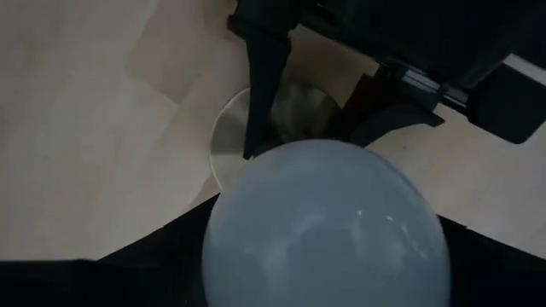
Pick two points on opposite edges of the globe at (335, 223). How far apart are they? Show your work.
Physical size ≈ 5.9 cm
Opposite edges: (208, 223), (439, 223)
Apparent size = 439 − 208 = 231 px
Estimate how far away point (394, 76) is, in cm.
13.9
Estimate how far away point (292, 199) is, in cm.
6.4
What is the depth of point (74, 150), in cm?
20.0
